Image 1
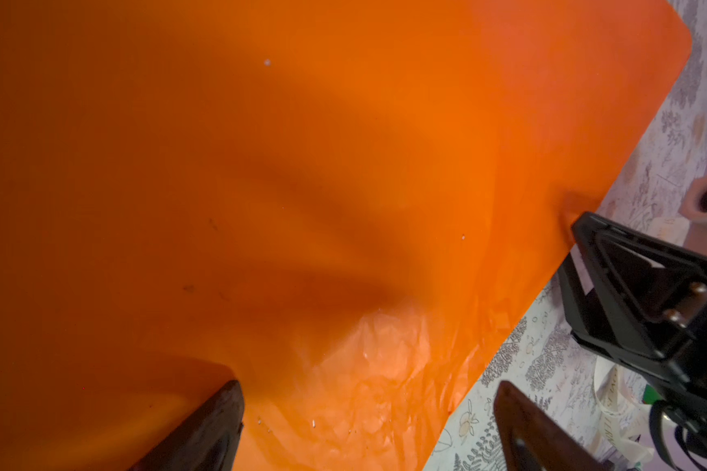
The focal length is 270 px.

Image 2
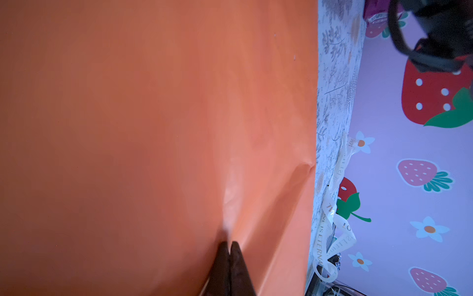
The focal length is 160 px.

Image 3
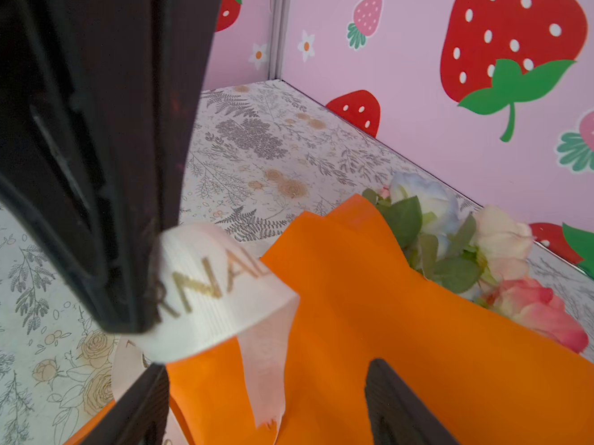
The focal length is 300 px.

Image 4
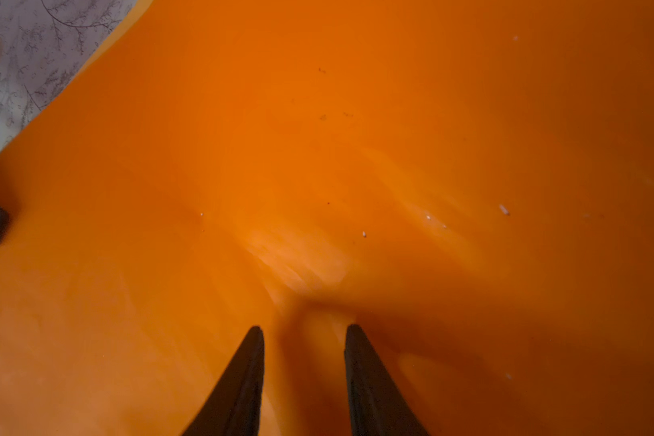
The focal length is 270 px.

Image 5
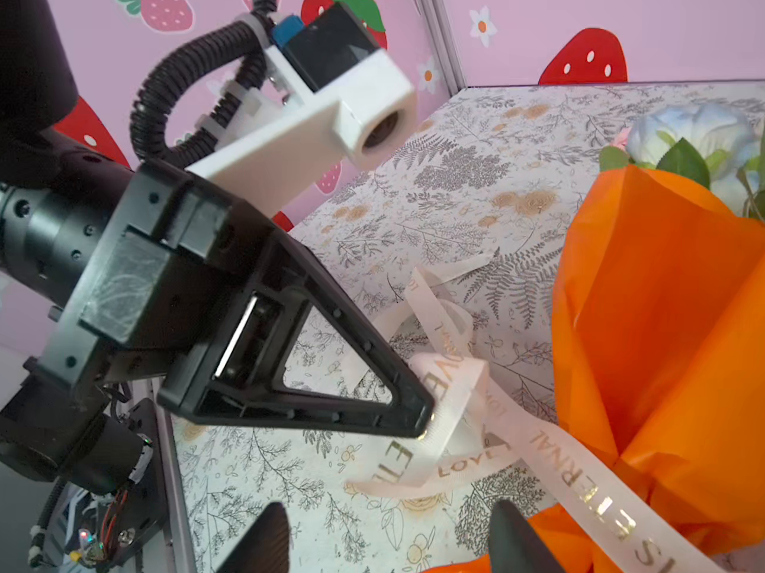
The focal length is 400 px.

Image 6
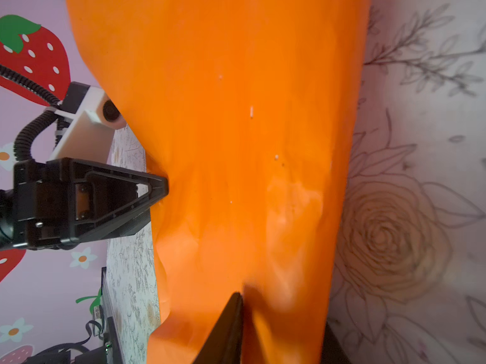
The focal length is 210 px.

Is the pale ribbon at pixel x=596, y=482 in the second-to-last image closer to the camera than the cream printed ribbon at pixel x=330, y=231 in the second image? yes
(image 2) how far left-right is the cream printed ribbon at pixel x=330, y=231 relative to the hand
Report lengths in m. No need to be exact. 0.21 m right
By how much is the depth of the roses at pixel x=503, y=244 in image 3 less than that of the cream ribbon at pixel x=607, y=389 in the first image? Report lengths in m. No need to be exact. 0.05 m
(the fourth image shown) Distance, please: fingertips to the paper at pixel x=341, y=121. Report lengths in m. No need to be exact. around 0.08 m
